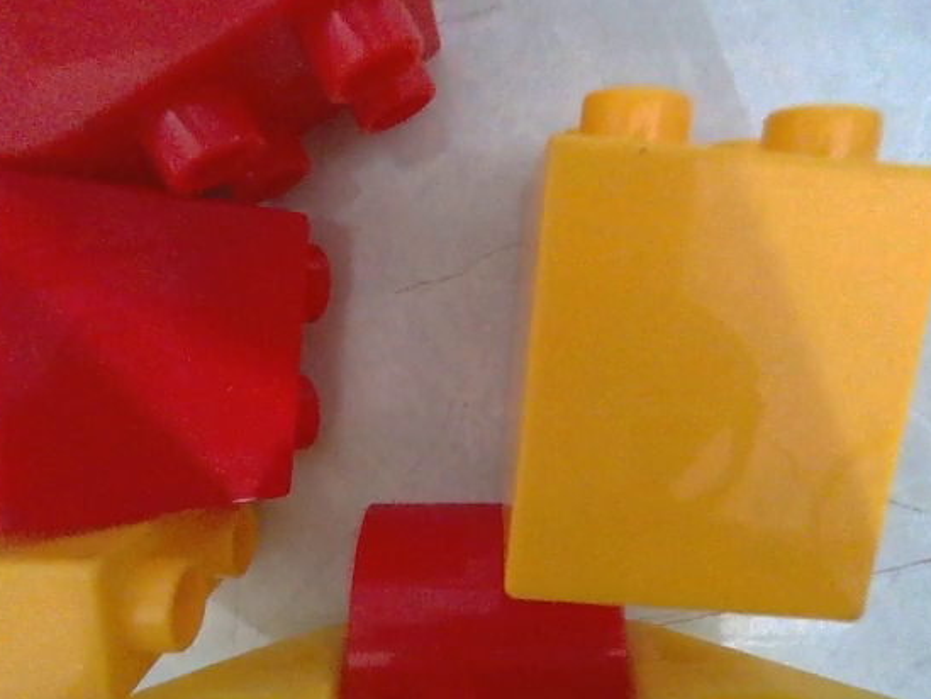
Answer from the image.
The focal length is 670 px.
I need the width of the yellow lego at pixel x=730, y=296. I need it in cm. Round it. Digits only.
3
Judging from the image, how far is the red plastic building brick at pixel x=484, y=698 from the yellow lego at pixel x=730, y=296? I need it in cm. Round it. Digits only.
5
